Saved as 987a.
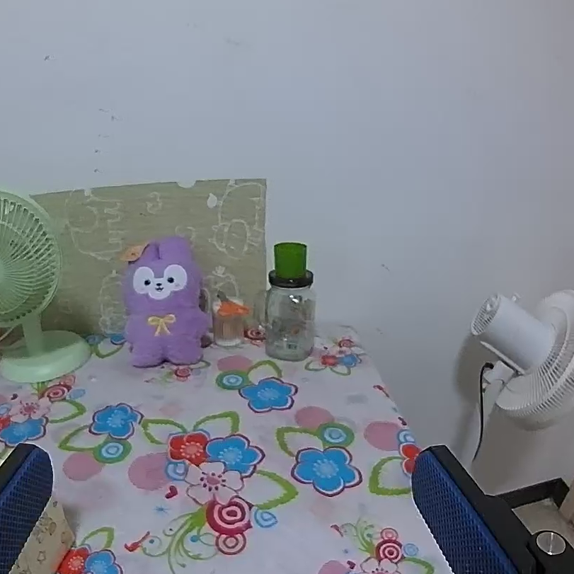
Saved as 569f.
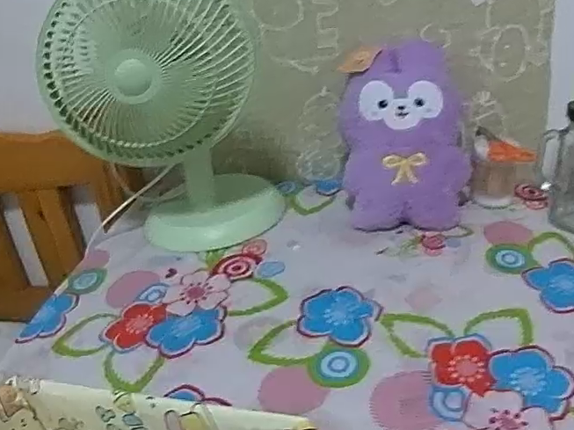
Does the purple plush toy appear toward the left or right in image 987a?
left
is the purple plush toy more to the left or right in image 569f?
right
